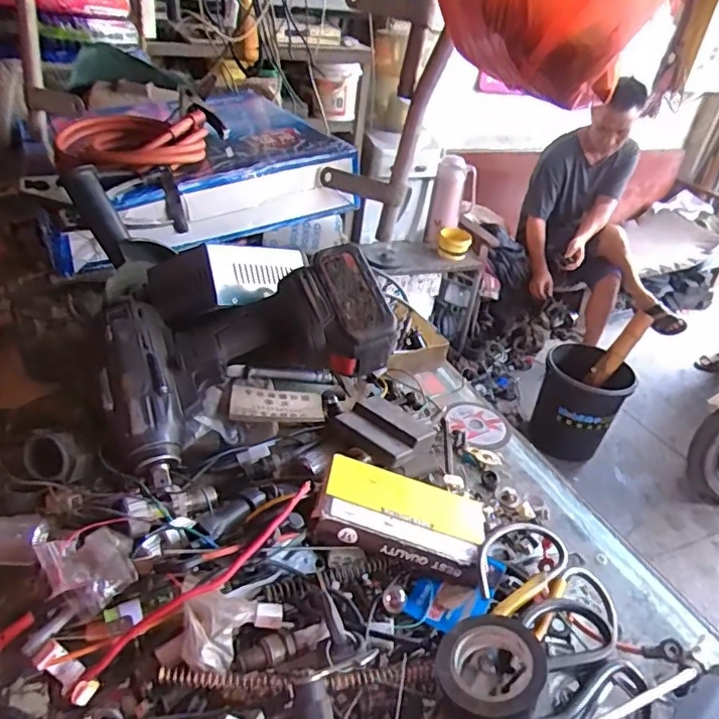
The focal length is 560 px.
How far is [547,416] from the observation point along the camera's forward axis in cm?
196.4

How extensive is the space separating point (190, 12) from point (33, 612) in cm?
149.2

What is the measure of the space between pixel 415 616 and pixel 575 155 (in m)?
2.186

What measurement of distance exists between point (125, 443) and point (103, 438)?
85 mm

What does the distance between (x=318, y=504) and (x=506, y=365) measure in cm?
210.2

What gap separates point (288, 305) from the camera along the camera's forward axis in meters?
0.514

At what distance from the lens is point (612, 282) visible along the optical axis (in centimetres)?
236.2

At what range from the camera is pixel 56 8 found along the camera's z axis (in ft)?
3.410

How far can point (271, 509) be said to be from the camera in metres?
0.423

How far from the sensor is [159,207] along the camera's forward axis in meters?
0.678

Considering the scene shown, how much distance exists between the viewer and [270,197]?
74.8cm

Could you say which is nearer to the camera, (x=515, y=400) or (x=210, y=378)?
(x=210, y=378)

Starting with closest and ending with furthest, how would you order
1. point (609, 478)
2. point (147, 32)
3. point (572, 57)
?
1. point (572, 57)
2. point (147, 32)
3. point (609, 478)

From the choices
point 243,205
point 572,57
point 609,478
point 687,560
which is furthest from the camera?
point 609,478

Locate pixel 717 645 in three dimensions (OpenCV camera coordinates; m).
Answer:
(0.271, 0.217, 0.424)

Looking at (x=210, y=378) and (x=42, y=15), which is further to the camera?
(x=42, y=15)

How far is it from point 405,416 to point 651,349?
2477mm

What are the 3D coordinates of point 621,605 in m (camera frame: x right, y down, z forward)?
(0.212, 0.199, 0.453)

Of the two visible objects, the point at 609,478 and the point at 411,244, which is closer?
the point at 609,478

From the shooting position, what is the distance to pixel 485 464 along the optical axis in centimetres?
56.3

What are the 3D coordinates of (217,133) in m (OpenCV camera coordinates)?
(-0.203, -0.322, 0.798)

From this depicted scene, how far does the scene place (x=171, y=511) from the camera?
0.447 m

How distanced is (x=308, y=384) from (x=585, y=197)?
210.4 cm
